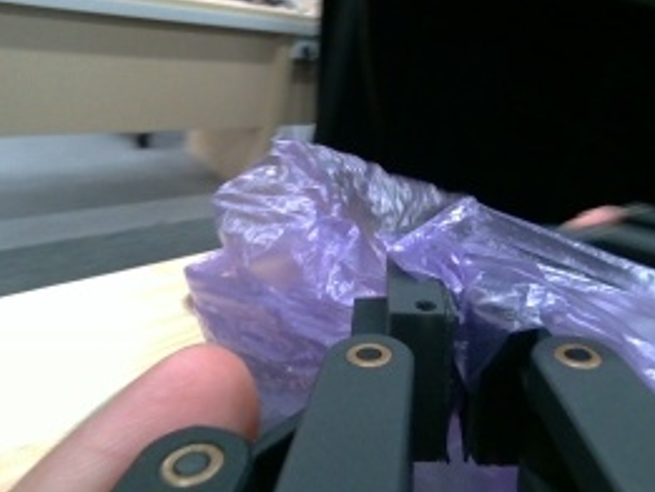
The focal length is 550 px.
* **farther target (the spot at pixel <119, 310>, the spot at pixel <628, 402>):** spot at pixel <119, 310>
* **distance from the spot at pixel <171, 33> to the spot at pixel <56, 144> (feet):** 3.0
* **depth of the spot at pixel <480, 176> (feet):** 4.4
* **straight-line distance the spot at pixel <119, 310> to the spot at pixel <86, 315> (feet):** 0.1
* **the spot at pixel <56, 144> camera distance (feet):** 7.6
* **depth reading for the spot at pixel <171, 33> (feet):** 5.6
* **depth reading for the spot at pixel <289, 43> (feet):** 6.4
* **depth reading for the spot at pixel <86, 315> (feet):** 1.7
